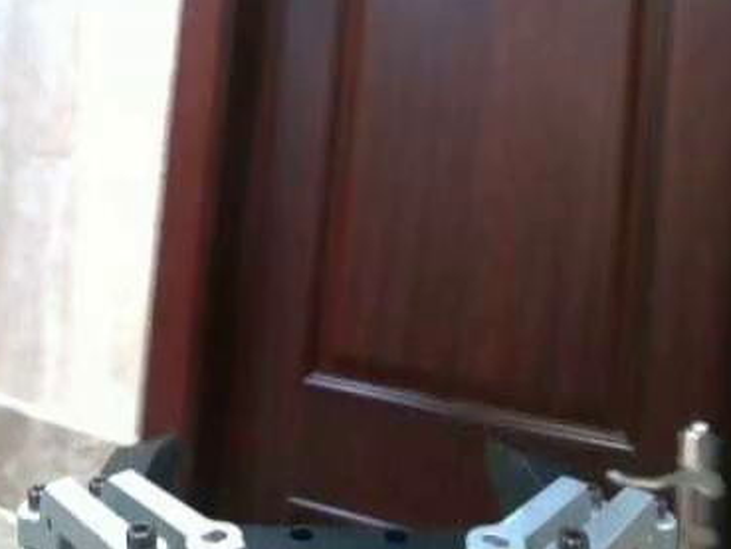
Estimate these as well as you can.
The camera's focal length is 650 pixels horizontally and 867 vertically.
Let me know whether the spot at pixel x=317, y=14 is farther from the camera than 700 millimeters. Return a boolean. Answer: true
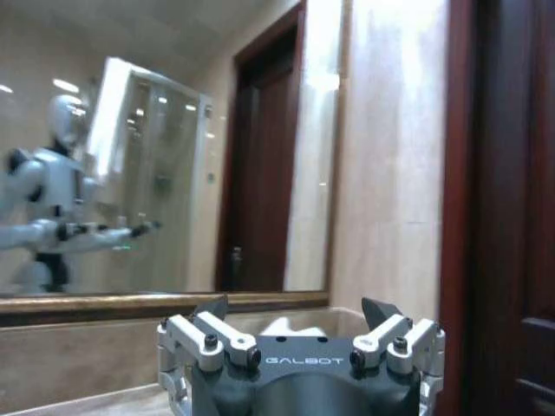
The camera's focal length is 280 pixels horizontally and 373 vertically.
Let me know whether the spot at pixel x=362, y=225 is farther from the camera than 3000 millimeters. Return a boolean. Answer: false
